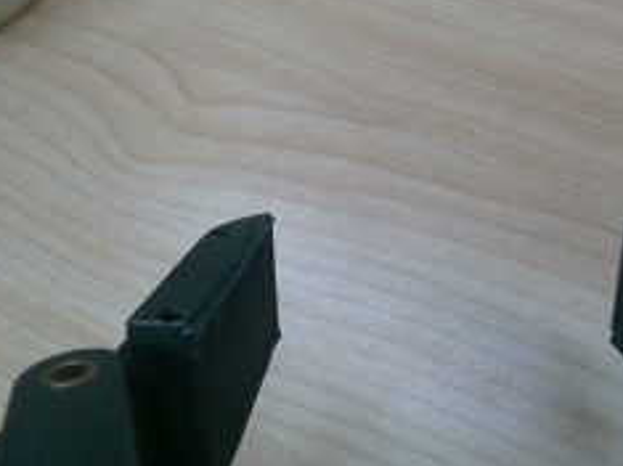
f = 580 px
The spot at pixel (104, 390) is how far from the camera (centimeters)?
6.6 centimeters

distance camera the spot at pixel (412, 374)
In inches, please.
5.1 inches

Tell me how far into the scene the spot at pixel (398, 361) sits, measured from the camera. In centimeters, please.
13.2 centimeters

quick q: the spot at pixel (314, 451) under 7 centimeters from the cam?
No

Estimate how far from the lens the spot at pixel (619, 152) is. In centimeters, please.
14.3 centimeters

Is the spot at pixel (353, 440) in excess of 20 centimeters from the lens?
No

